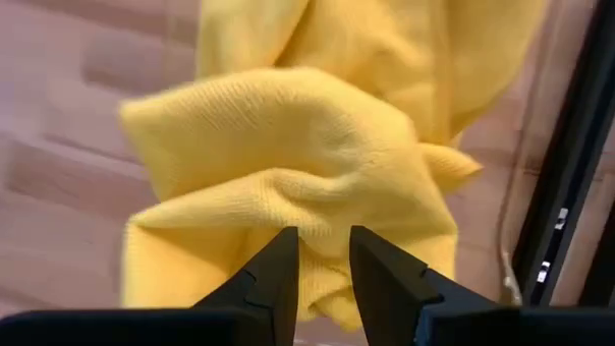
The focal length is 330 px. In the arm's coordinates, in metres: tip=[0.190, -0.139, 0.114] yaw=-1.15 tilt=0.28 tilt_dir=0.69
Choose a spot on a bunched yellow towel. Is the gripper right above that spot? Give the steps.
Bunched yellow towel: pixel (291, 162)
Going straight down, the gripper lands at: (328, 228)
Error right in the image ~ -0.015 m
Error up in the image ~ 0.025 m
Image right, in the arm's axes = (cos(yaw), sin(yaw)) = (cos(-1.15), sin(-1.15)) = (0.408, -0.913)
Image up, in the arm's axes = (-sin(yaw), cos(yaw)) = (0.913, 0.408)
Move = error right * image right + error up * image up = -0.015 * (0.408, -0.913) + 0.025 * (0.913, 0.408) = (0.017, 0.024) m
New position = tip + move = (0.190, -0.139) + (0.017, 0.024) = (0.207, -0.115) m
Length of the move = sqrt(0.017**2 + 0.024**2) = 0.029 m
Lined up (within 0.02 m)? 0.029 >= 0.02, so no
